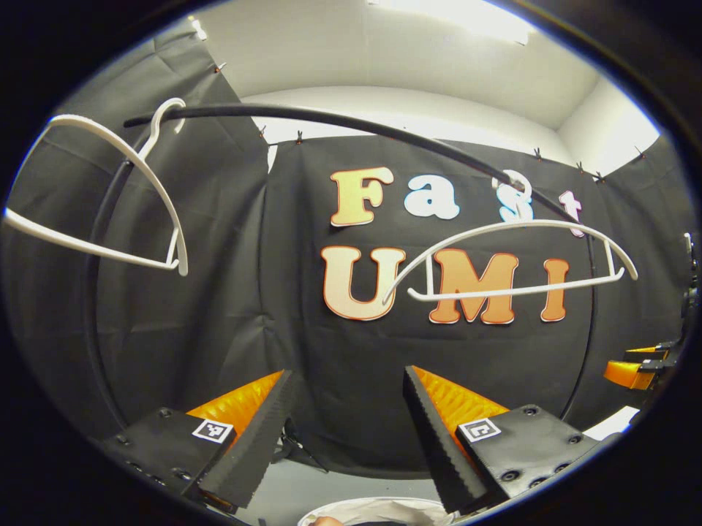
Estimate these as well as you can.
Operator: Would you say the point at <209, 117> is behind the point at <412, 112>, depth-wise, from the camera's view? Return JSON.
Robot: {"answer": false}
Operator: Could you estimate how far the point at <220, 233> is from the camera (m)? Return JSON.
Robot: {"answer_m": 0.716}
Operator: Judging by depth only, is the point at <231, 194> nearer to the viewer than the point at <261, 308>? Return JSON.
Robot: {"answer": true}
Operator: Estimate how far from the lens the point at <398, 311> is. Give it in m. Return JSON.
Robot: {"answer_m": 0.858}
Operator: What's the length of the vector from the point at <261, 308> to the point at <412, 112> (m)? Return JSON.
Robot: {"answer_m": 1.640}
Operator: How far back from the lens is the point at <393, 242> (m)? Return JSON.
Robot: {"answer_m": 0.871}
